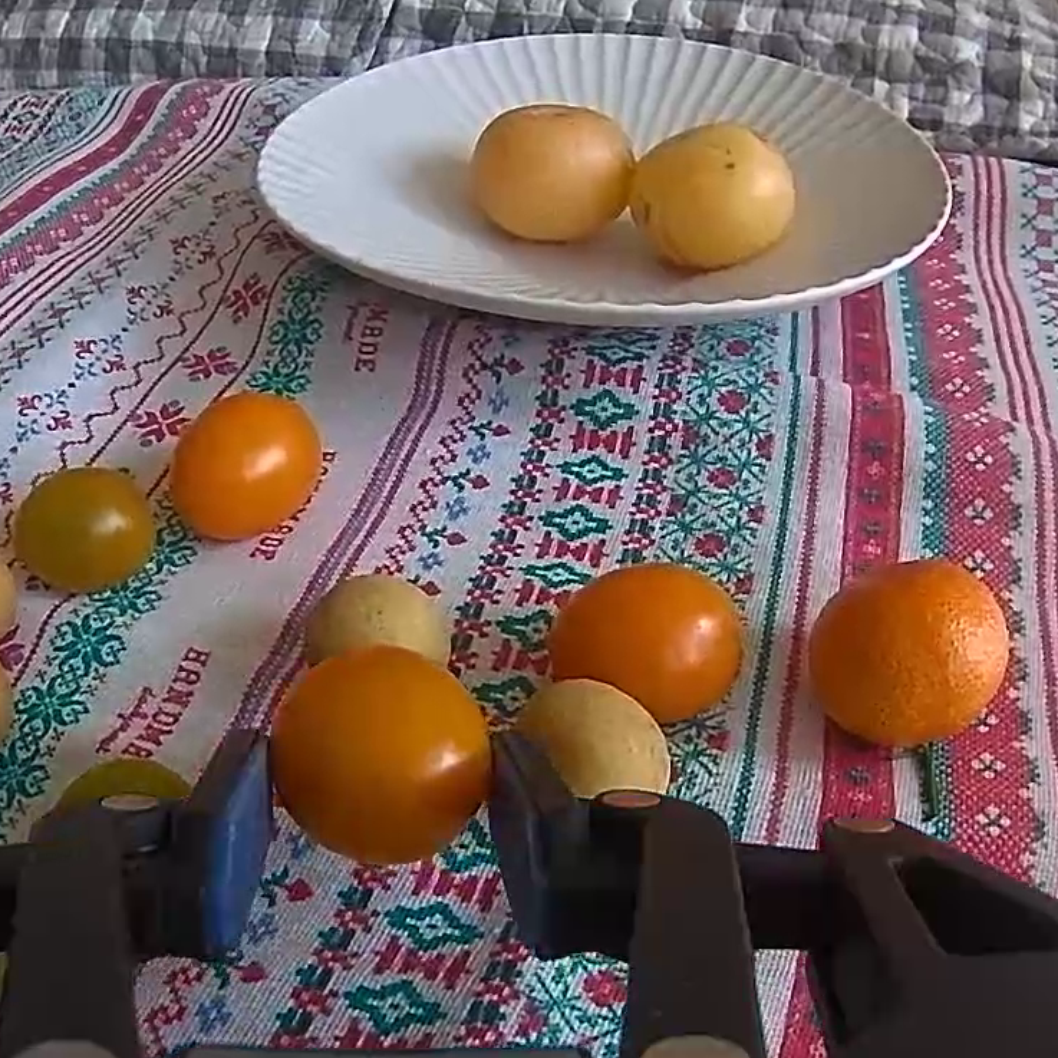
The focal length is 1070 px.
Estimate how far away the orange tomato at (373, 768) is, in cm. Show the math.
Actual size ~ 2.8 cm
Edge pixels: (333, 850), (427, 662)
Size in the image = sqrt((427 - 333)**2 + (850 - 662)**2) = 210 px
Depth = focal length * actual size / size in the image = 1070 * 2.8 / 210 = 14.3 cm
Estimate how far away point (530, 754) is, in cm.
12.5
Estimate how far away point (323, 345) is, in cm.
29.9
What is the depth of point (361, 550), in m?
0.244
